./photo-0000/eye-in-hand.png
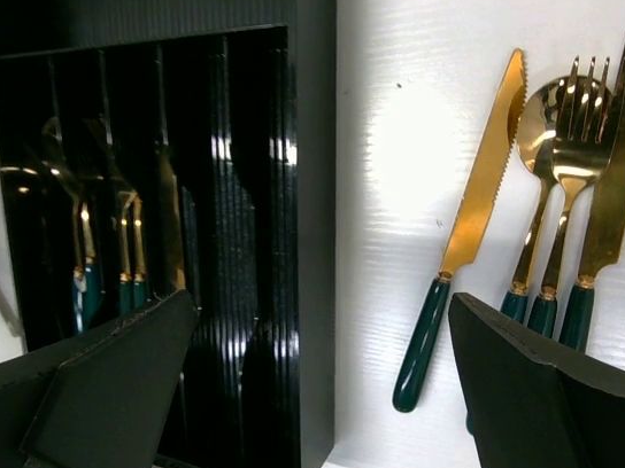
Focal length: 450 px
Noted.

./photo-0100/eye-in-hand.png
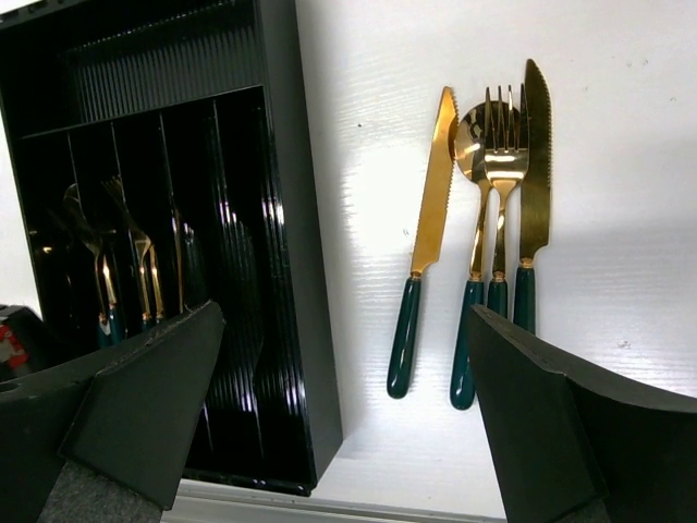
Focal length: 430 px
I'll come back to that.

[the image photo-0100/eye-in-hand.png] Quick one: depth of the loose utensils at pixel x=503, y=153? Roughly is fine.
24 cm

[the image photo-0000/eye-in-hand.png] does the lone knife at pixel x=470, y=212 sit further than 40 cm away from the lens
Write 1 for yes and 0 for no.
0

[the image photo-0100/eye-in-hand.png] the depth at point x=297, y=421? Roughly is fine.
31 cm

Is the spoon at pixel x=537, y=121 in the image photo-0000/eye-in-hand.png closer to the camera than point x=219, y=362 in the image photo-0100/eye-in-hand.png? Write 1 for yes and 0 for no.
1

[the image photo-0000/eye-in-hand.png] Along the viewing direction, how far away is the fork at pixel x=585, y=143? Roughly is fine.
19 cm

